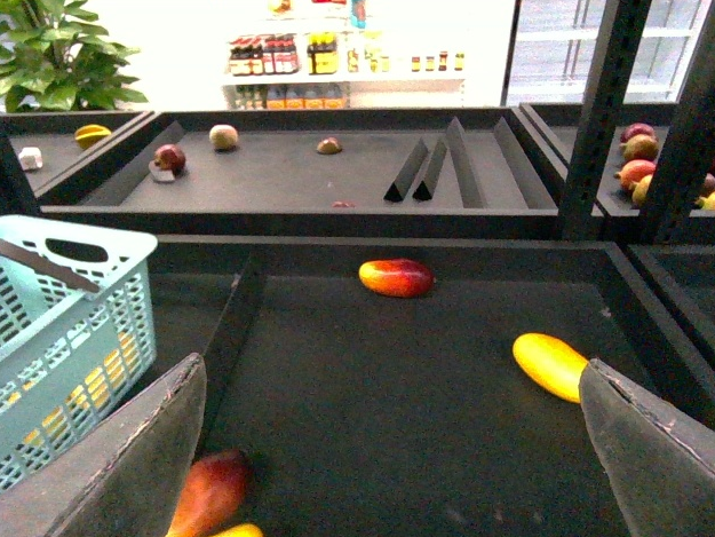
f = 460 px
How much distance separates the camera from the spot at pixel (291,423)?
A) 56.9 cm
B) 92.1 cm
A) 56.9 cm
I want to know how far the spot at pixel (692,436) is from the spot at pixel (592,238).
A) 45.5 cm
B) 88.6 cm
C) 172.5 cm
B) 88.6 cm
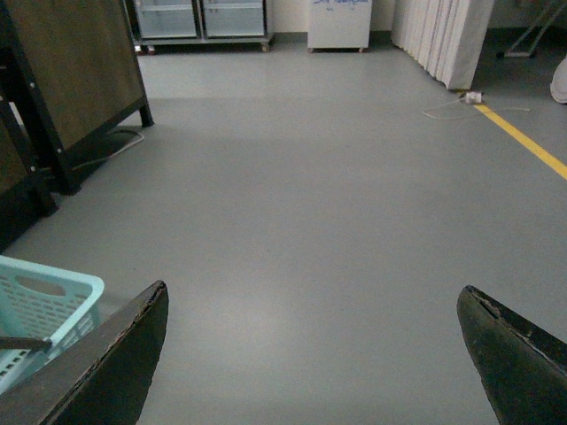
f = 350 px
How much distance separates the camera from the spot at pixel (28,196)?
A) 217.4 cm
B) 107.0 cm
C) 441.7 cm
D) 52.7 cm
B) 107.0 cm
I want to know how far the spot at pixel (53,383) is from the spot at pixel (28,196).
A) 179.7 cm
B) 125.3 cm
B) 125.3 cm
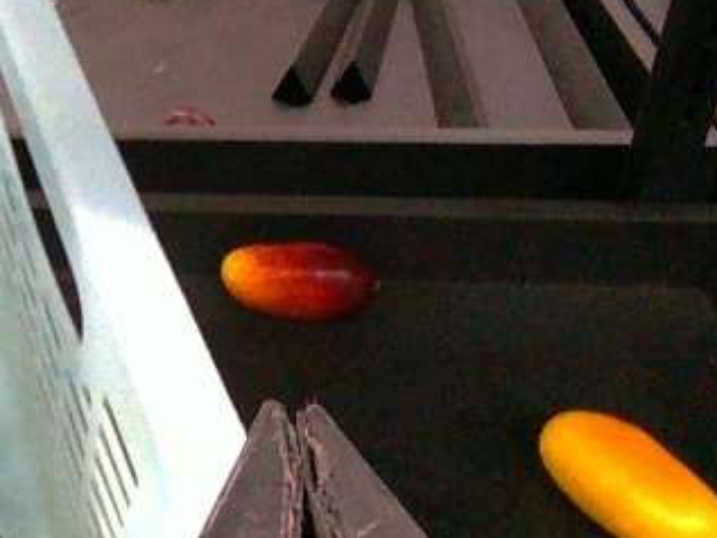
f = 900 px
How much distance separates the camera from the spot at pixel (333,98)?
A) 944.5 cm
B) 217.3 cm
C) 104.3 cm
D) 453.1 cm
C) 104.3 cm
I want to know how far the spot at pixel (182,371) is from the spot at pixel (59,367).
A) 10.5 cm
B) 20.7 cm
A) 10.5 cm
